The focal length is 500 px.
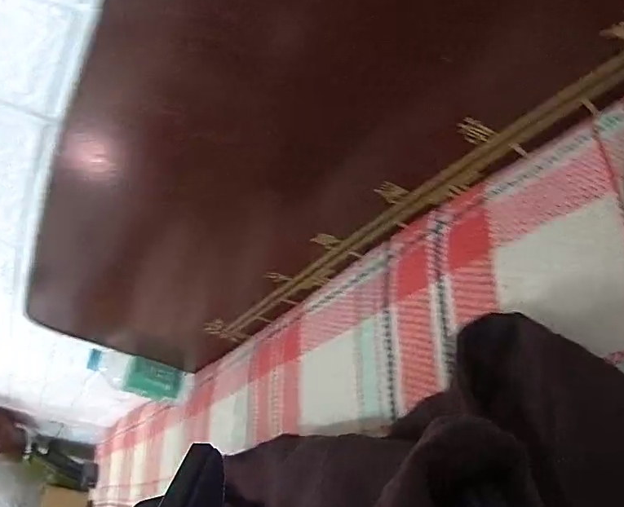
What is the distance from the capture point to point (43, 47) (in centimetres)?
26.2

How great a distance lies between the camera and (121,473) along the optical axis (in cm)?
92.9

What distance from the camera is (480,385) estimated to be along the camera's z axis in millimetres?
214

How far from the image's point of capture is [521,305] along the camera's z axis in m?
0.261

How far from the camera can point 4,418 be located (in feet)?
3.379

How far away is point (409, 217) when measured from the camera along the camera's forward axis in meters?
0.362

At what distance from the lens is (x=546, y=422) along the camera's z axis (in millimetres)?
177

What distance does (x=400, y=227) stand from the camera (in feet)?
1.228
